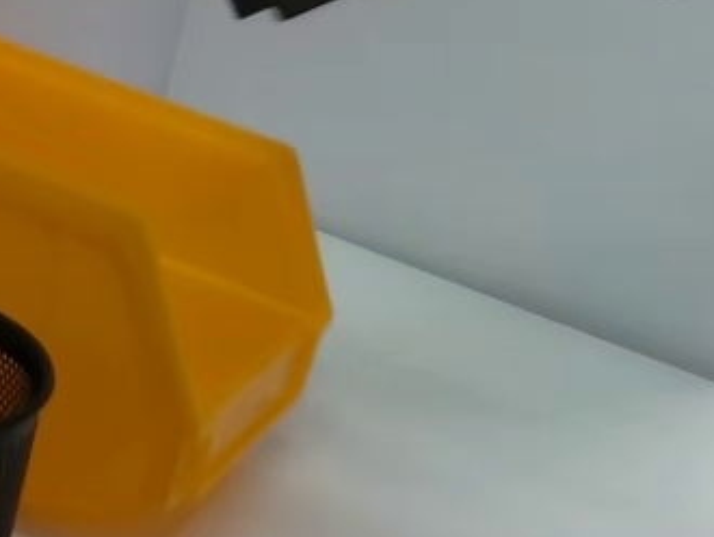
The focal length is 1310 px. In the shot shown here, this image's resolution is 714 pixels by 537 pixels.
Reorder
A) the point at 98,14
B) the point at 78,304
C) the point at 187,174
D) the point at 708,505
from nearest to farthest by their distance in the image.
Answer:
the point at 78,304 → the point at 187,174 → the point at 708,505 → the point at 98,14

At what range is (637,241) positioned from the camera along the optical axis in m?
0.803

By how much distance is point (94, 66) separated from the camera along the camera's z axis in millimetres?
757

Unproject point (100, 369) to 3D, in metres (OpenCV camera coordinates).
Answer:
(-0.080, 0.032, 0.412)

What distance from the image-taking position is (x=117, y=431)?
41.6 centimetres

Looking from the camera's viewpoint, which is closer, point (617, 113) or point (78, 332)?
point (78, 332)

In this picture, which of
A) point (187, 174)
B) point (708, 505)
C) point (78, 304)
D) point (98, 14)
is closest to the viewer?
point (78, 304)

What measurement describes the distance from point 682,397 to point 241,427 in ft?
1.191

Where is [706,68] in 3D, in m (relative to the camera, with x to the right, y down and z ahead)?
(0.203, -0.117, 0.770)

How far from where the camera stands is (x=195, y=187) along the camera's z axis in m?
0.523

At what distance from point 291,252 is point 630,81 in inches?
13.35

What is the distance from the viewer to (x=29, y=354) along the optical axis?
1.067 feet

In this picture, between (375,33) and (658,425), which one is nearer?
(658,425)

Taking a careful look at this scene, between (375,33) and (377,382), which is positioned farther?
(375,33)

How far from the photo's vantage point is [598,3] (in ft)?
2.553

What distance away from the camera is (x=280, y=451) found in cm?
54.3

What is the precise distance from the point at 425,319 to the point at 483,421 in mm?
126

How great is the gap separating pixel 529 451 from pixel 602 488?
3.8 centimetres

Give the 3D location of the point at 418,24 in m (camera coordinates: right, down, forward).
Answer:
(0.038, -0.150, 0.811)

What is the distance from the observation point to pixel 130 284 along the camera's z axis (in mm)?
399

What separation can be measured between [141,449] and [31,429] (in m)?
0.116

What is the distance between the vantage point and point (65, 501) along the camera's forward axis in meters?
0.431

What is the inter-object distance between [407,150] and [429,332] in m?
0.150
